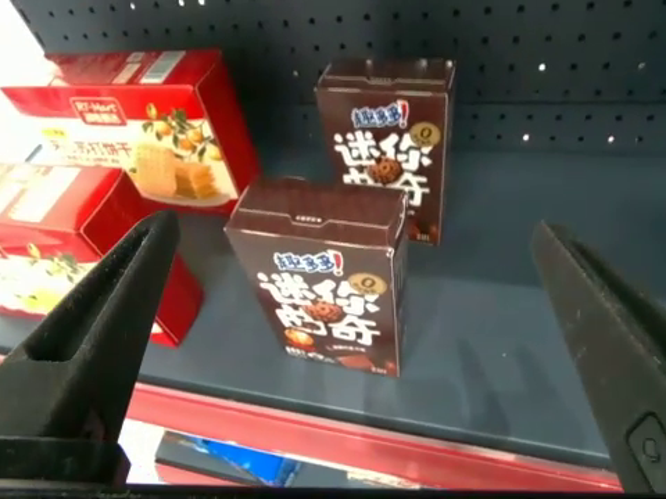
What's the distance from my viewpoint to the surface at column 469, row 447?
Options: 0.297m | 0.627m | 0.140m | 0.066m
0.297m
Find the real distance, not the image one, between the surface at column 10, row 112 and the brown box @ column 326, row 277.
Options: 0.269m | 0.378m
0.378m
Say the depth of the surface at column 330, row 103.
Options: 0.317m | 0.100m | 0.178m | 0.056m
0.317m
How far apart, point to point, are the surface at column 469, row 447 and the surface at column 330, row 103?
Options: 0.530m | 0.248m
0.248m
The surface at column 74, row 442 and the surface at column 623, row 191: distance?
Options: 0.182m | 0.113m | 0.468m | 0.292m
0.468m
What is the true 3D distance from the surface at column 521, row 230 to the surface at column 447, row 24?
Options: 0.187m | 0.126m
0.187m
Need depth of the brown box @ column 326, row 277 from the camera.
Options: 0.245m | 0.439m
0.245m
